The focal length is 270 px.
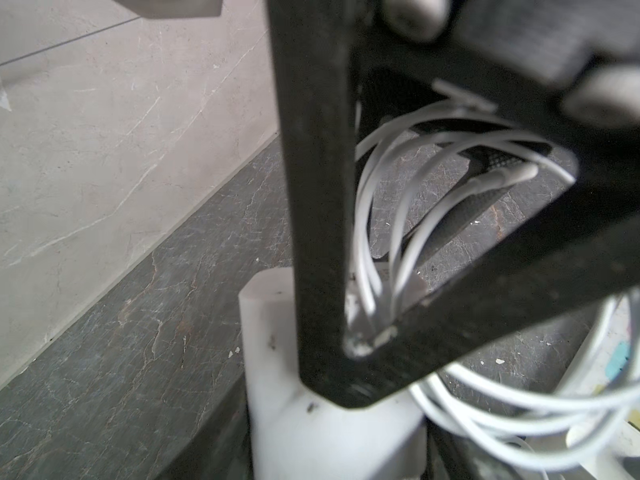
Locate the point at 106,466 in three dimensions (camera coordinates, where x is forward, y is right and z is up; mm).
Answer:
(248, -177, -177)

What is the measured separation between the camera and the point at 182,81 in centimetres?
41.3

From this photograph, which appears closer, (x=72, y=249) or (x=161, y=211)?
(x=72, y=249)

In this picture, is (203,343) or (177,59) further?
(177,59)

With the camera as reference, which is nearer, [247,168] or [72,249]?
[72,249]

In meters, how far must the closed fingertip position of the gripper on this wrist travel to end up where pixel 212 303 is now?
0.269

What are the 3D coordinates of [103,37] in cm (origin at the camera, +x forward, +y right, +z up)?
(32.9, -25.2, 22.3)

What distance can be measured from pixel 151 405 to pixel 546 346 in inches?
14.22

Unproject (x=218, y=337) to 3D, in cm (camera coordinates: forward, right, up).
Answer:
(30.0, -10.6, -9.6)

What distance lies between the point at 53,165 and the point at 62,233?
0.247 ft

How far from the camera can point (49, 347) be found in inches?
13.40

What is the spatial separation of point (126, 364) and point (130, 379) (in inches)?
0.74

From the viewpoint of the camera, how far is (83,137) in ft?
1.111

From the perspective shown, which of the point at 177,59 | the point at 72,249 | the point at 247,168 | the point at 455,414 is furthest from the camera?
the point at 247,168

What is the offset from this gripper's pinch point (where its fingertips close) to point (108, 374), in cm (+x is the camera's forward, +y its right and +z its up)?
(20.4, -22.3, -8.2)

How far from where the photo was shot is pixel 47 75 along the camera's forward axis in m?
0.301

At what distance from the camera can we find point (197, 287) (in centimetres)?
35.0

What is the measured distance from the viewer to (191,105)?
0.433 m

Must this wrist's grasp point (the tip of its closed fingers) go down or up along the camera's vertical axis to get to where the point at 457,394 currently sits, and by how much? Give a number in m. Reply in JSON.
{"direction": "down", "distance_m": 0.072}

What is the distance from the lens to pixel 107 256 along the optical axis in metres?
0.392

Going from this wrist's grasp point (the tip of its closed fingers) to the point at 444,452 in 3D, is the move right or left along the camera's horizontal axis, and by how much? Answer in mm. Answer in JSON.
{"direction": "right", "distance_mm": 24}

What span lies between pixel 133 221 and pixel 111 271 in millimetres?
70

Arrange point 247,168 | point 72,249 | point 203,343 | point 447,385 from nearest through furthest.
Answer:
point 447,385 → point 203,343 → point 72,249 → point 247,168

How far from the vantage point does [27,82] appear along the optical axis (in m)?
0.291

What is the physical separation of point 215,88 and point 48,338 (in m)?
0.393

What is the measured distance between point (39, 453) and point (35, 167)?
10.28 inches

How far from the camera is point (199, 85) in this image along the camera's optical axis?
17.21 inches
